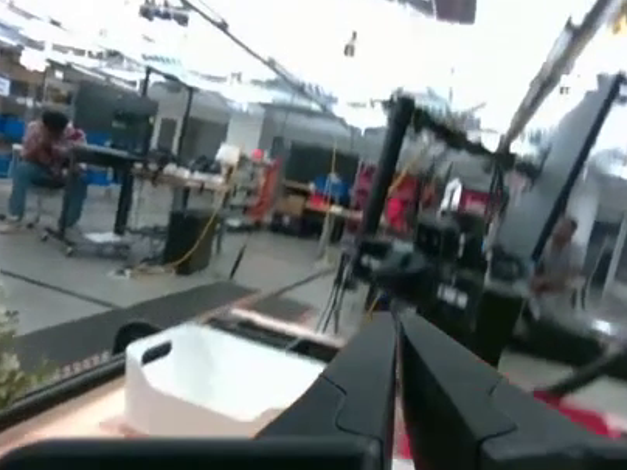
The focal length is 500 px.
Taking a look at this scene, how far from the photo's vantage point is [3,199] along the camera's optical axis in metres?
5.45

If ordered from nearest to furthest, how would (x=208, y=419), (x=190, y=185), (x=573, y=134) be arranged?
(x=208, y=419), (x=573, y=134), (x=190, y=185)

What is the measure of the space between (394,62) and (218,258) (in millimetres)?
2589

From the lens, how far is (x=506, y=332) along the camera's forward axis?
117.7 centimetres

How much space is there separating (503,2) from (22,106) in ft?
15.34

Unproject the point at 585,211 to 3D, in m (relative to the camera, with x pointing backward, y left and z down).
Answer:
(-3.836, -2.167, -0.186)

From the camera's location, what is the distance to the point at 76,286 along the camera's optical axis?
12.561 ft

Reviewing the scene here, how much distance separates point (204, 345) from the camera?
2.172 feet

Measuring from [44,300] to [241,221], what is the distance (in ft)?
7.53

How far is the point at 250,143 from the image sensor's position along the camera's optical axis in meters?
5.38

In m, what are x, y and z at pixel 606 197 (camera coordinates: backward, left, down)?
(-3.775, -2.299, -0.294)

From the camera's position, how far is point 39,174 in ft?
15.77

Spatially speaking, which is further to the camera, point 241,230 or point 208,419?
point 241,230

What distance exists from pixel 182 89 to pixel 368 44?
6.462 feet

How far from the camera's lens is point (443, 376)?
7.4cm

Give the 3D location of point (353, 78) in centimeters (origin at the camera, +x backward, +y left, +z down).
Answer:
(-493.7, -39.3, -153.2)

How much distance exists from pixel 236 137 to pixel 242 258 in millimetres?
1276

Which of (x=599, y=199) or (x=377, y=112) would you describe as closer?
(x=599, y=199)

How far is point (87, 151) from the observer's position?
4.61 metres

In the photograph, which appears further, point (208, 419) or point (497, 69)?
point (497, 69)

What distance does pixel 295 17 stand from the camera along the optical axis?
5026 mm

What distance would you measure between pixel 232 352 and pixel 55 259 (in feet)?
13.93

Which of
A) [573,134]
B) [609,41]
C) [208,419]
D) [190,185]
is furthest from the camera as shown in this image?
[190,185]
